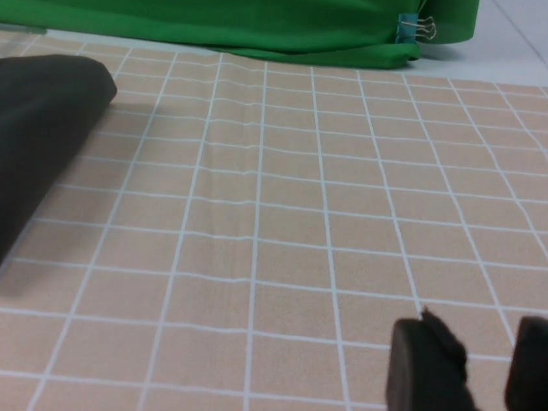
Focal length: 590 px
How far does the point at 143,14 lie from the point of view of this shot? ~25.3 in
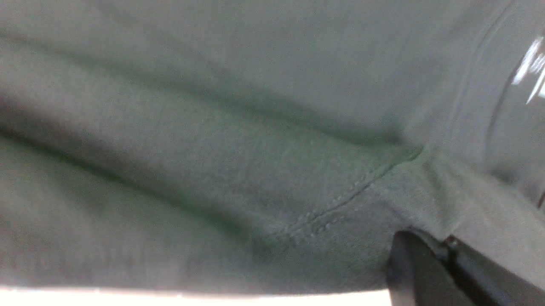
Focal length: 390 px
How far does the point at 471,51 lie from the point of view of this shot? ~7.6 in
